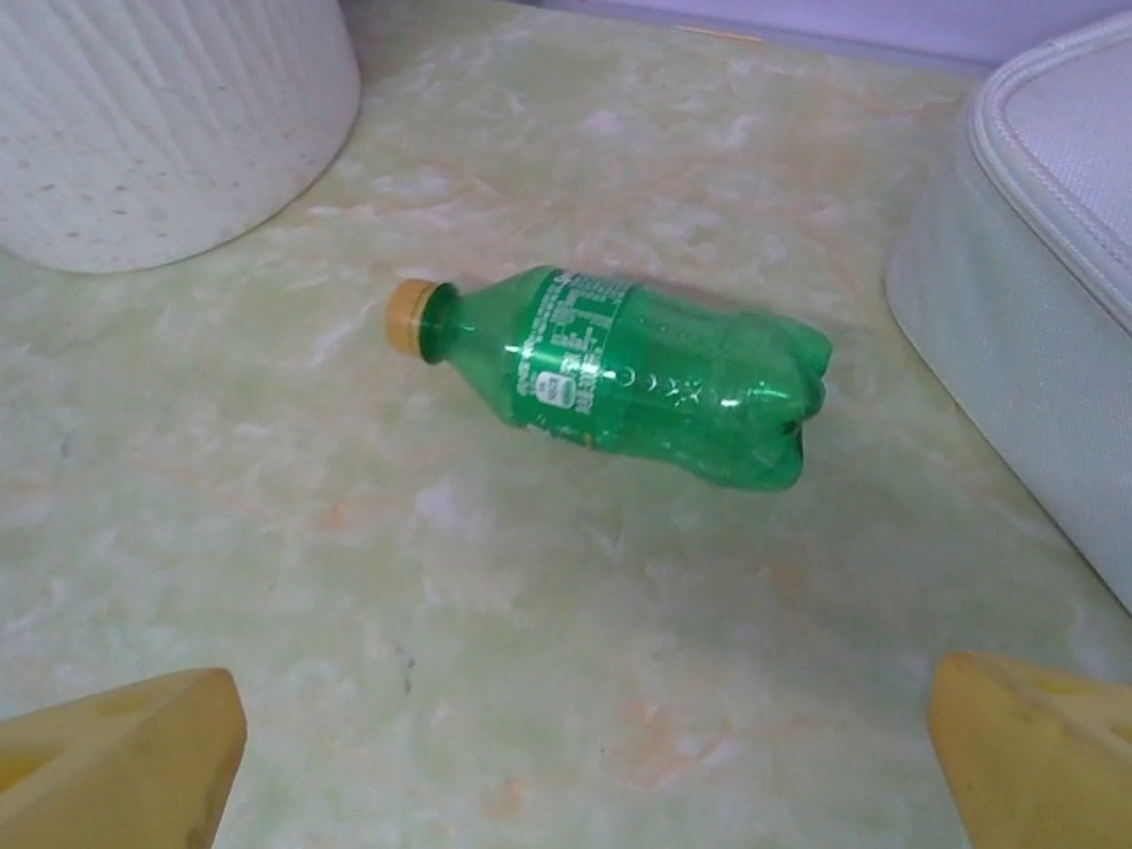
Length of the green bottle (longest side)?
About 6.1 inches.
Checking: how far is the white-and-green label from my camera right now?
Approximately 9.0 inches.
What is the depth value of the white box located at (1012,260)?
It's 8.3 inches away.
